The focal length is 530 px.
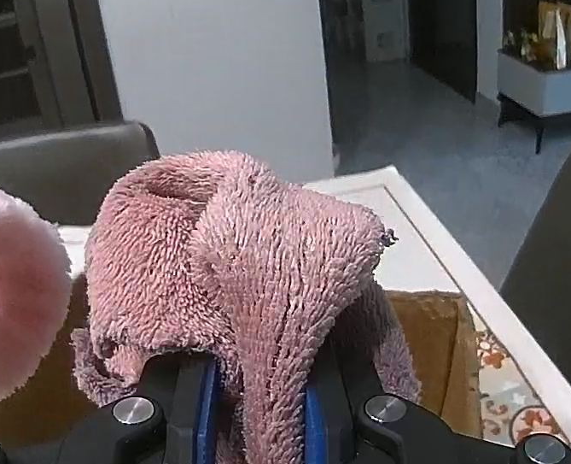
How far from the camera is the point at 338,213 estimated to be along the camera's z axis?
0.348 ft

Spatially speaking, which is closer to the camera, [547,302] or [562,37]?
[547,302]

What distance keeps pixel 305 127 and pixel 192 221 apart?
56.62 inches

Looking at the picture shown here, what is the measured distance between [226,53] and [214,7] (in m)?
0.132

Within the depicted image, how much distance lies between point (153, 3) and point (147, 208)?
1.309 meters

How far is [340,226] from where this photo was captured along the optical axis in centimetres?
10.3

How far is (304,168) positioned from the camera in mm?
1587

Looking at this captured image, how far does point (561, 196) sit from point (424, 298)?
0.310 metres

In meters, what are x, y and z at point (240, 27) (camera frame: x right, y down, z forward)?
(-0.118, -0.540, 1.324)

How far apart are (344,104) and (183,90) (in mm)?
1706

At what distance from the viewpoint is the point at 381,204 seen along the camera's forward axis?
621 mm

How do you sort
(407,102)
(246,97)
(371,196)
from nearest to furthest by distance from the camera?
(371,196) → (246,97) → (407,102)

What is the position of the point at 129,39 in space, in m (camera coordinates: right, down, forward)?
(-0.413, -0.503, 1.283)

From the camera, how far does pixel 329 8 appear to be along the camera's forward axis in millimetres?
3552

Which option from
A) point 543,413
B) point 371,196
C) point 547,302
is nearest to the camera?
point 543,413

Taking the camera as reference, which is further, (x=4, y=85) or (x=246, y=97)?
(x=4, y=85)

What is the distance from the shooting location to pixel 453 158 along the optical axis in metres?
2.267

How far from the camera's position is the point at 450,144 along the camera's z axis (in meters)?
2.374

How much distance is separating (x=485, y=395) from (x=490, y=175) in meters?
1.904

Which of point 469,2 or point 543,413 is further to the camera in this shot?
point 469,2

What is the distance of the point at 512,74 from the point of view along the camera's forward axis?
2.235 m

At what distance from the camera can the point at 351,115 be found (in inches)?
110.05

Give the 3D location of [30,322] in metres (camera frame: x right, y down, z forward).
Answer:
(-0.075, 0.029, 0.142)
